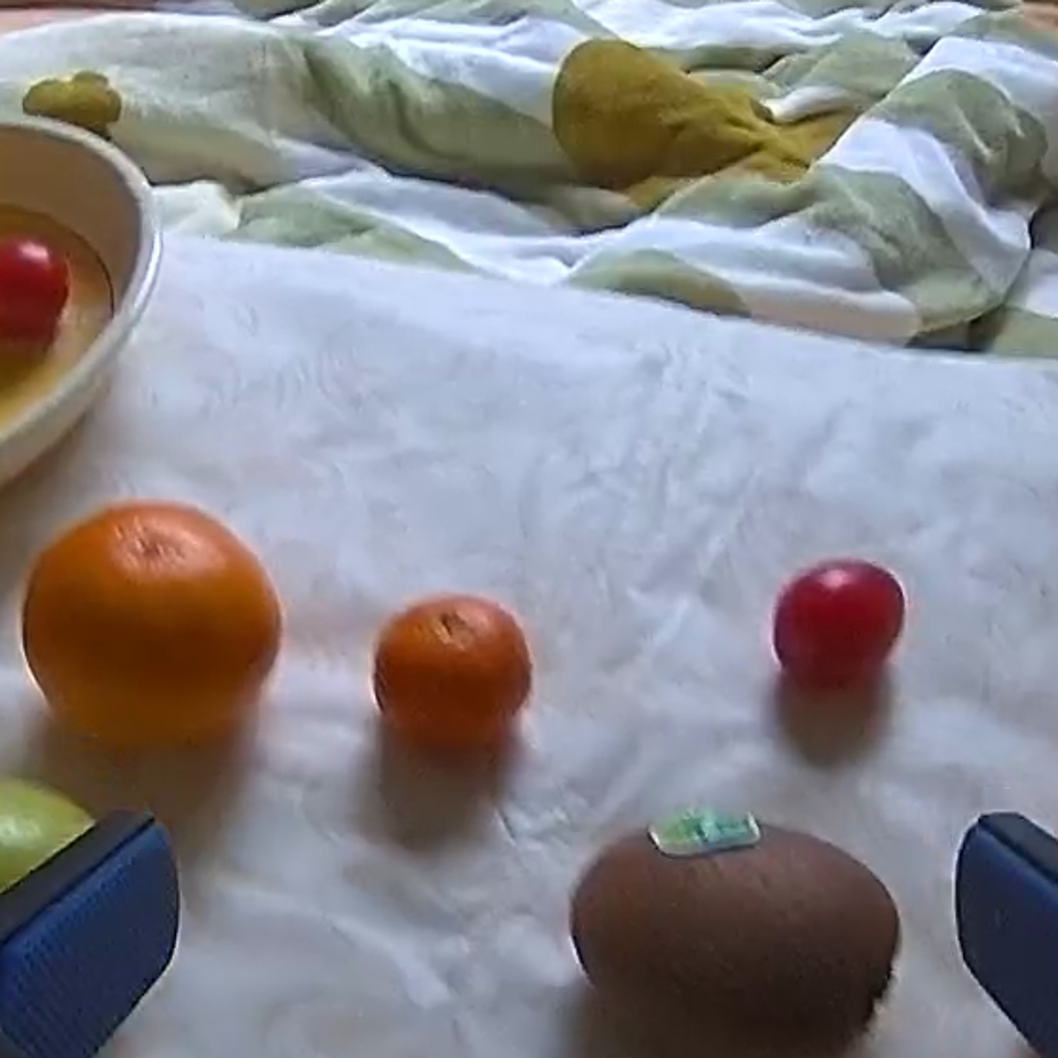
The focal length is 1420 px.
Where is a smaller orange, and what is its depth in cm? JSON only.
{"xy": [448, 672], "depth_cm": 30.0}
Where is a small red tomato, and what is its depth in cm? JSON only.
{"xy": [839, 620], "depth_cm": 31.5}
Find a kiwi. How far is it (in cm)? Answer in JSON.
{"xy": [723, 928], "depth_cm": 24.6}
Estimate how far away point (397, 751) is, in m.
0.313
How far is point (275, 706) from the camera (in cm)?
32.1
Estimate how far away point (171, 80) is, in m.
0.802
